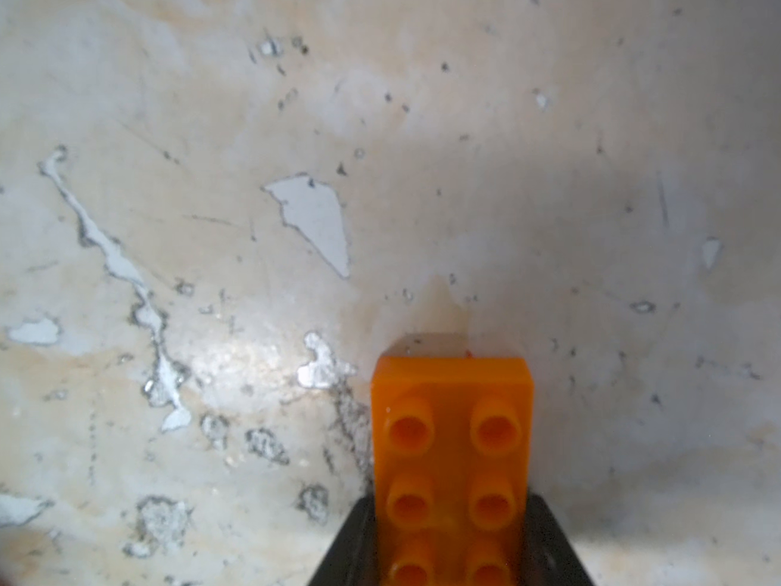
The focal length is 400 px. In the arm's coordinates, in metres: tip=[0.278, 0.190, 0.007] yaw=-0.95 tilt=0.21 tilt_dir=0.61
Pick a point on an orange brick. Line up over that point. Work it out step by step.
Orange brick: pixel (449, 406)
Where the gripper would land: (438, 519)
Gap right in the image ≈ 0.002 m
Gap up in the image ≈ 0.034 m
Image right, in the arm's axes = (cos(yaw), sin(yaw)) = (cos(-0.95), sin(-0.95)) = (0.582, -0.813)
Image up, in the arm's axes = (-sin(yaw), cos(yaw)) = (0.813, 0.582)
Move = gap right × image right + gap up × image up = 0.002 × (0.582, -0.813) + 0.034 × (0.813, 0.582) = (0.029, 0.018) m
New position = tip + move = (0.278, 0.190) + (0.029, 0.018) = (0.307, 0.208) m
Distance to move = √(0.029² + 0.018²) = 0.034 m
Lined up to begin with (within 0.02 m)? 0.034 ≥ 0.02, so no
